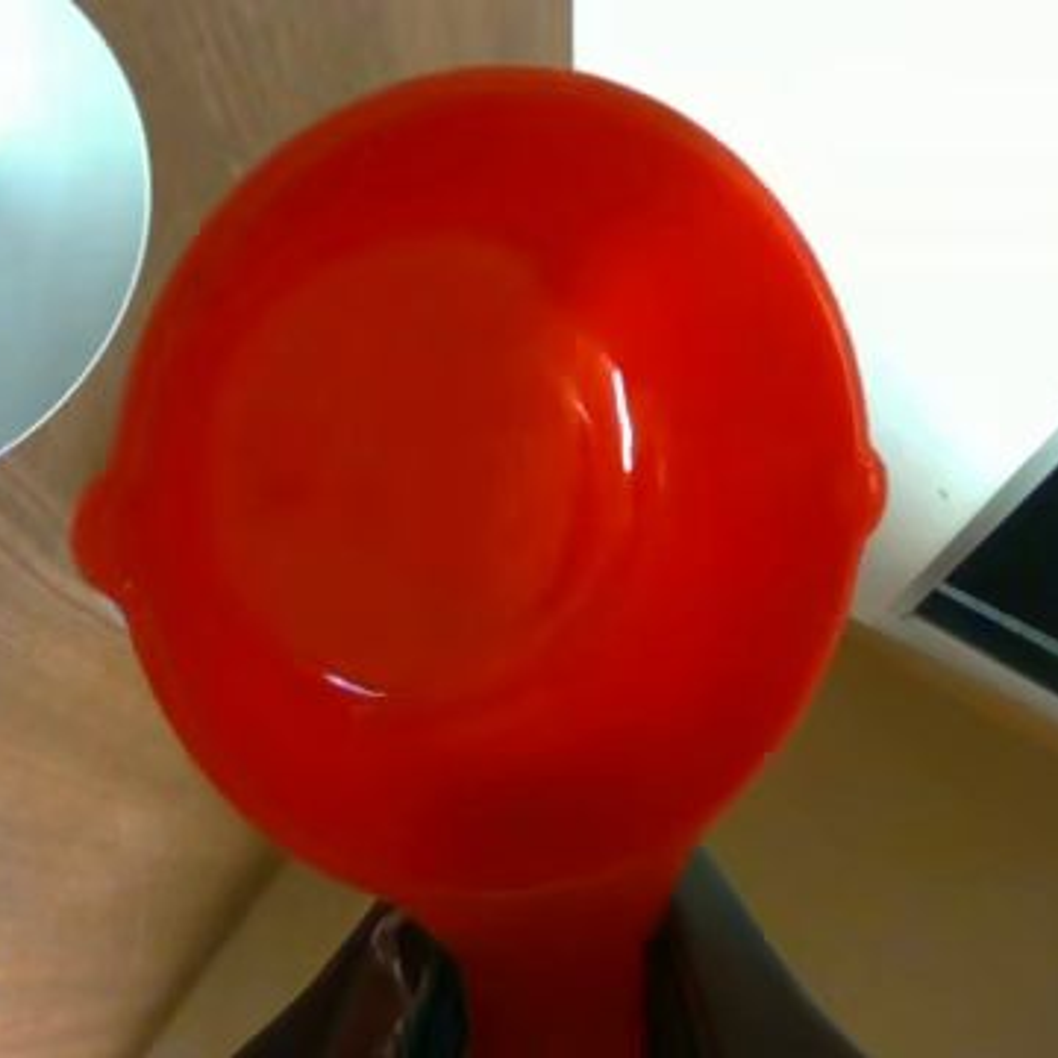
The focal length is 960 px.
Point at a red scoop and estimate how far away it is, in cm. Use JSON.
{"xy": [480, 512], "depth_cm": 9.7}
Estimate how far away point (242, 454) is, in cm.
9.0
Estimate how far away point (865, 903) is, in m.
0.851
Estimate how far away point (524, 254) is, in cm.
9.6
